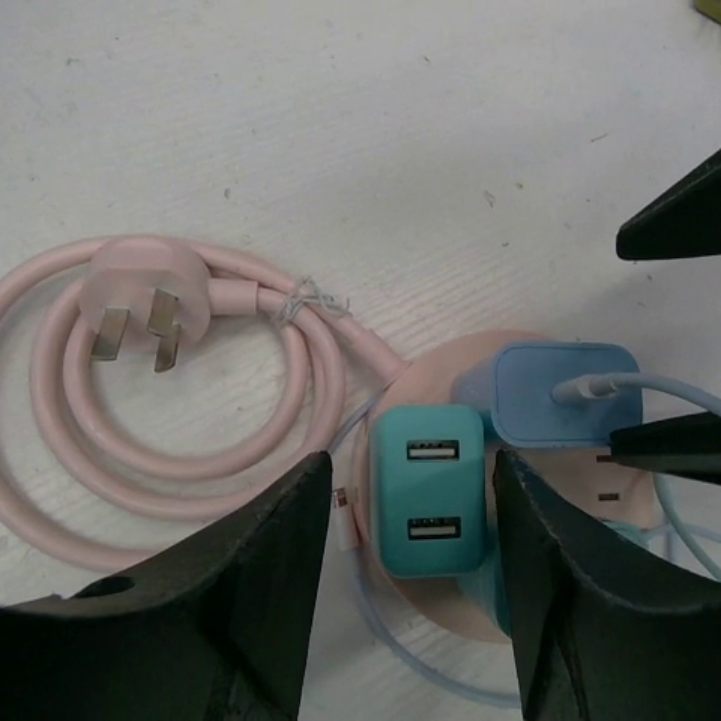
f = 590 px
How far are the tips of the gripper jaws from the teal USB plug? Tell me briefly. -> Measured from the fingertips, the teal USB plug is 0.6 inches away.
